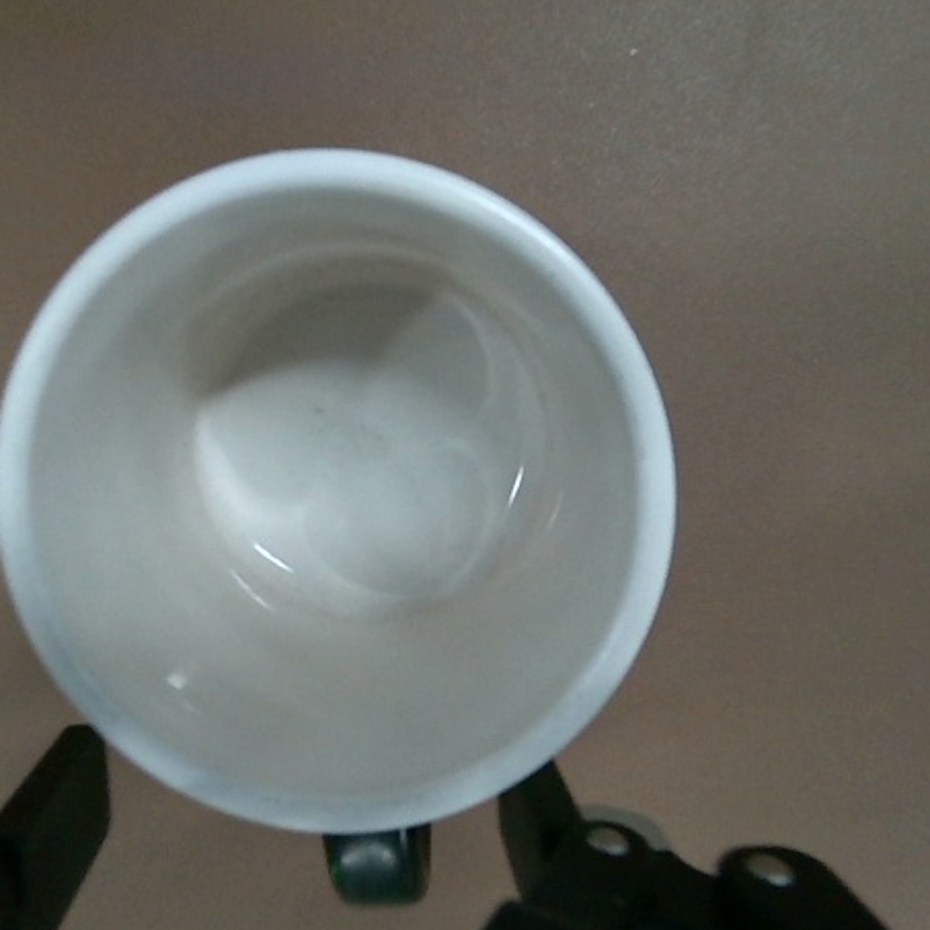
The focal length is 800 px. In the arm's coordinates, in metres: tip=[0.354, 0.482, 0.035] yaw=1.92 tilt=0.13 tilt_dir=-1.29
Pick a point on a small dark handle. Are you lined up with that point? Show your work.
Small dark handle: at (376, 863)
Where the gripper would land: (329, 677)
Offset right in the picture ≈ 0.017 m
Offset up in the picture ≈ -0.014 m
Picture right, in the arm's axes = (cos(yaw), sin(yaw)) = (cos(1.92), sin(1.92)) = (-0.342, 0.940)
Picture up, in the arm's axes = (-sin(yaw), cos(yaw)) = (-0.940, -0.342)
Move = offset right × picture right + offset up × picture up = 0.017 × (-0.342, 0.940) + (-0.014) × (-0.940, -0.342) = (0.007, 0.021) m
New position = tip + move = (0.354, 0.482) + (0.007, 0.021) = (0.361, 0.503) m
Distance to move = √(0.007² + 0.021²) = 0.022 m
Lined up (within 0.02 m)? 0.022 ≥ 0.02, so no
